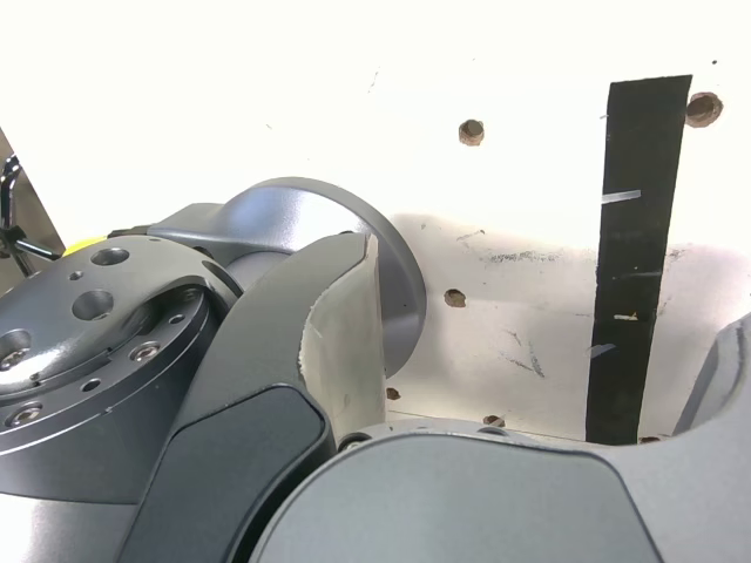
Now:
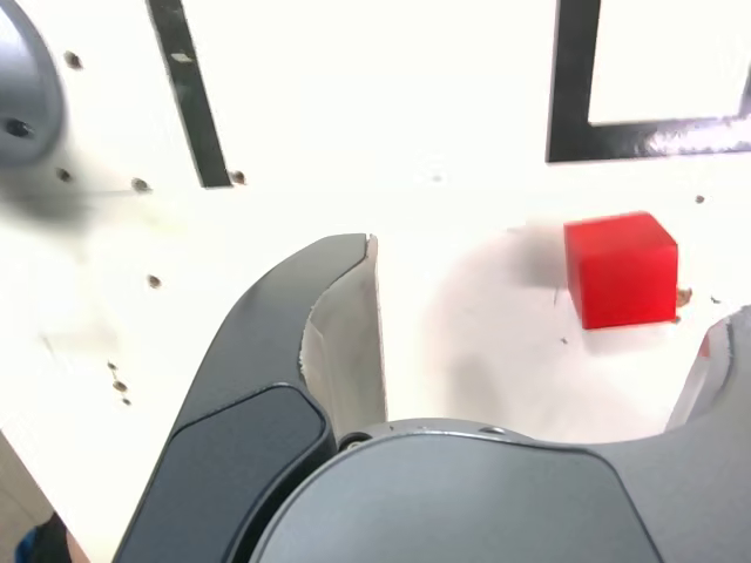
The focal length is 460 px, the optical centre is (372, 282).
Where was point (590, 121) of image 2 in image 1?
out of view
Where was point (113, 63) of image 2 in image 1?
[513, 314]
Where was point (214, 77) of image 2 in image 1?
[665, 351]
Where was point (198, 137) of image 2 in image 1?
[606, 401]
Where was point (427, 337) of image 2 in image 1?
out of view
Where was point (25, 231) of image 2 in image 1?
hidden
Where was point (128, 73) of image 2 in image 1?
[531, 326]
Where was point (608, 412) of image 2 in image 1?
out of view
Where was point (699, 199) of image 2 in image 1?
out of view
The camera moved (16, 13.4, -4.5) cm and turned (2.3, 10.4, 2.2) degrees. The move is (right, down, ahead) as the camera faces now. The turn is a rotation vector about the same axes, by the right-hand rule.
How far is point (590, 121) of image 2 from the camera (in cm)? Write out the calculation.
Same point in image 1: out of view, so can't triangulate
Estimated depth ≈ 21.0 cm
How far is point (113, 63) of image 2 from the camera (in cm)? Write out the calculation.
Same point in image 1: (513, 314)
Lens distortion: small
With the camera's turn undone = (513, 314) rotated by (-2.3, -10.4, -2.2) degrees = (427, 327)
Shift in x = 427 - 113 = 314 px
Pixels from centre = 427 - 372 = 55 px
Depth = (focal length × move right - pixels from centre × move ahead) / shift = (460 × 16 - 55 × (-4.5)) / 314 = (7360 - (-247.5)) / 314 = 7607.5 / 314 = 24.2 cm
